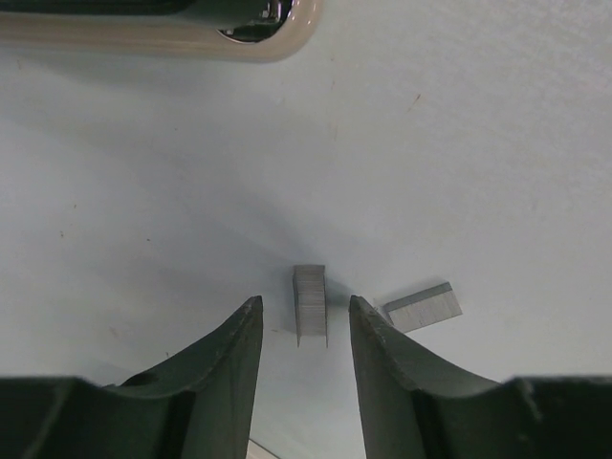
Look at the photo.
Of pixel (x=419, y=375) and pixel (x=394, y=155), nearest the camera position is pixel (x=419, y=375).
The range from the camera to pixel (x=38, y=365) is 188 mm.
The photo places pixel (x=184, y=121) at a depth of 133 mm.
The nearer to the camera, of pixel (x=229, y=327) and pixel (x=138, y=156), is pixel (x=229, y=327).
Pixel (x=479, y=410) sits 41 mm from the camera.
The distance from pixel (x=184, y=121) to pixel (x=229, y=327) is 74 mm.
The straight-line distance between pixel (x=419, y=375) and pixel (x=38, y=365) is 200 mm.
